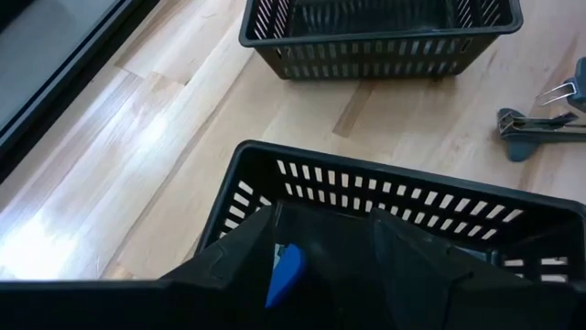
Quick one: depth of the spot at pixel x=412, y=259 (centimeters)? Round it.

Approx. 7 centimeters

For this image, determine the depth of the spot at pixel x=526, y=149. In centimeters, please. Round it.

Approx. 18 centimeters

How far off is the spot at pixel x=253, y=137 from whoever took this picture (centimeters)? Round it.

Approx. 22 centimeters

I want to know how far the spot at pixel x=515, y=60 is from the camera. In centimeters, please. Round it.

Approx. 21 centimeters

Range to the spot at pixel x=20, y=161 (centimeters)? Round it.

Approx. 25 centimeters

